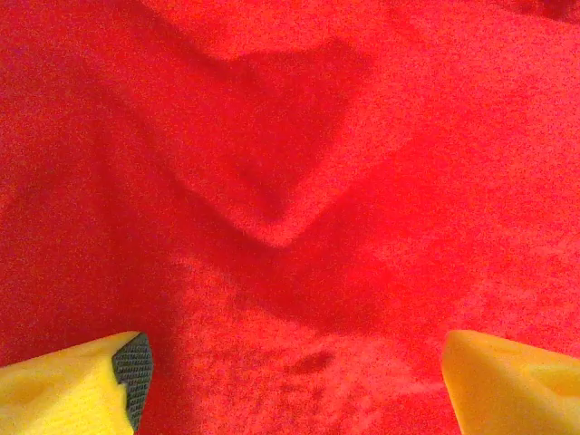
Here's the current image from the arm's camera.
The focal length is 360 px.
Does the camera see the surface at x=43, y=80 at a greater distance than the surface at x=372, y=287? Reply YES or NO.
NO.
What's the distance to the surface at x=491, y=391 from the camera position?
7.2 centimeters.
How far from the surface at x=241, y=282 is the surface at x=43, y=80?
7.8 centimeters.
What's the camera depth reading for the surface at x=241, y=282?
11.2 centimeters.
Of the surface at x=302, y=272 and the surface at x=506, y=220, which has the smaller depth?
The surface at x=302, y=272.
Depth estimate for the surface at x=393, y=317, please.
13.2 centimeters.
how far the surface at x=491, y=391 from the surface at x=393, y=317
6.0 centimeters.
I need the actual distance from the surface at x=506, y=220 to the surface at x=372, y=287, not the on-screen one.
6.8 centimeters.
